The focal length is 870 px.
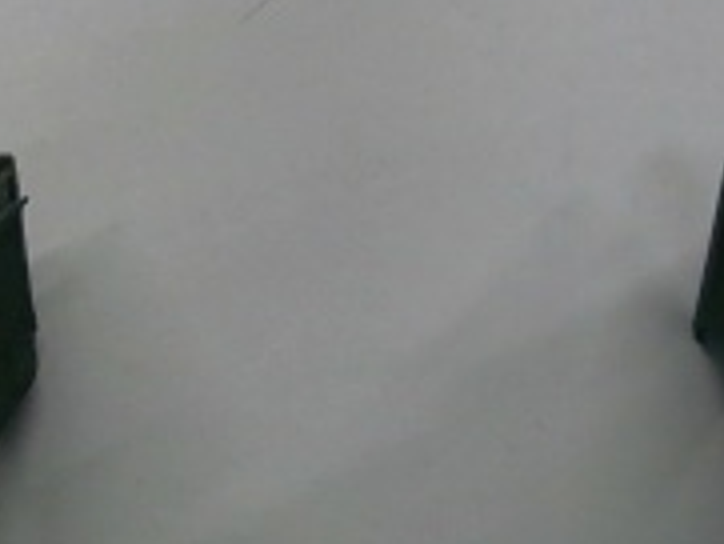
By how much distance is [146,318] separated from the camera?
105 millimetres

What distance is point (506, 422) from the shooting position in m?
0.103

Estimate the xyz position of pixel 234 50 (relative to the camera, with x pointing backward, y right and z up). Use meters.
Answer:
(-0.120, -0.018, 0.031)

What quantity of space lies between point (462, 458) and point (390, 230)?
1.15 inches

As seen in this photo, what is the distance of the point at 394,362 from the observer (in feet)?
0.343

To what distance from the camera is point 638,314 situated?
0.109 meters

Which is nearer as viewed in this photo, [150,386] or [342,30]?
[150,386]

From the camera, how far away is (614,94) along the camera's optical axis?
120 mm

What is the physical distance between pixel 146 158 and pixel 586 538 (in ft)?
0.231

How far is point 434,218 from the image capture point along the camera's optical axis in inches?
4.40

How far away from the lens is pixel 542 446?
0.334 feet

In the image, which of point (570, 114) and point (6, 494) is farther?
point (570, 114)

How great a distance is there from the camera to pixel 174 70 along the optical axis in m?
0.118

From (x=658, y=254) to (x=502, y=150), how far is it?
0.078 ft

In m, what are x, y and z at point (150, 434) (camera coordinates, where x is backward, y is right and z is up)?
(-0.100, -0.024, -0.019)

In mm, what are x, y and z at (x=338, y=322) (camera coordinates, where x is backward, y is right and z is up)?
(-106, -3, -6)

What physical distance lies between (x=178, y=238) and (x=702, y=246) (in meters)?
0.066

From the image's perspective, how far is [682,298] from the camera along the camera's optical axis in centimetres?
11.0

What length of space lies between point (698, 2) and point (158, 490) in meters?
0.100

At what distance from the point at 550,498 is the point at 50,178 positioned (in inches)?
2.87

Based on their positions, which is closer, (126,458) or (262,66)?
(126,458)
